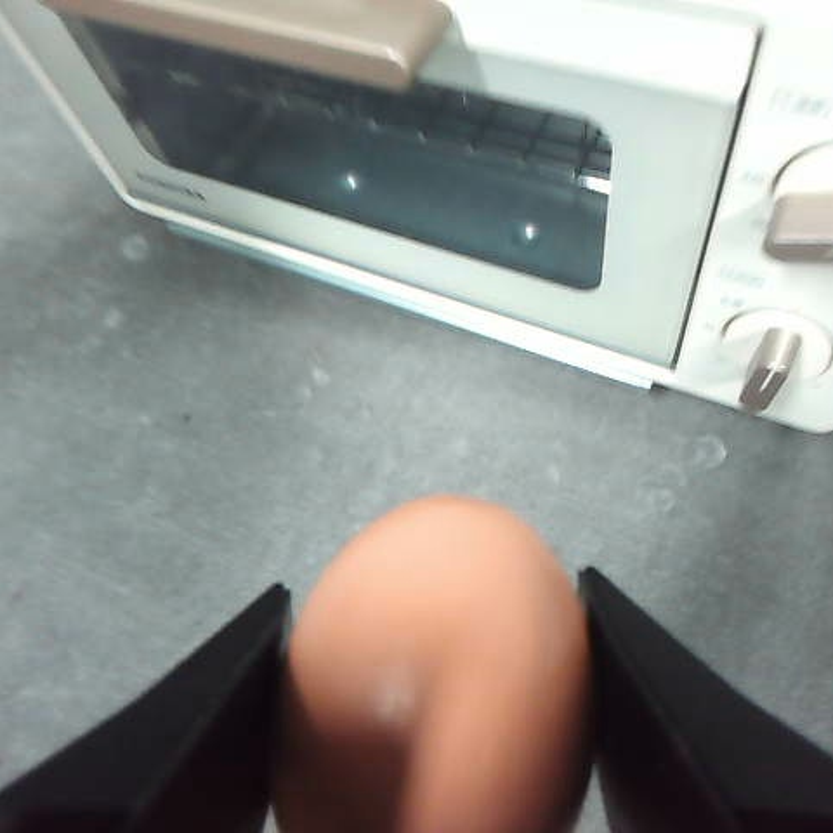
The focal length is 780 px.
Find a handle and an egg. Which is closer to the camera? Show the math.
Handle: pixel (367, 42), depth: about 20.5 cm
Egg: pixel (436, 689), depth: about 8.9 cm
Comparison: 8.9 < 20.5
Closer to the camera: egg
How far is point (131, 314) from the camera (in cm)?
42.5
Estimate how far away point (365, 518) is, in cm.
35.4
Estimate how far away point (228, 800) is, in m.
0.09
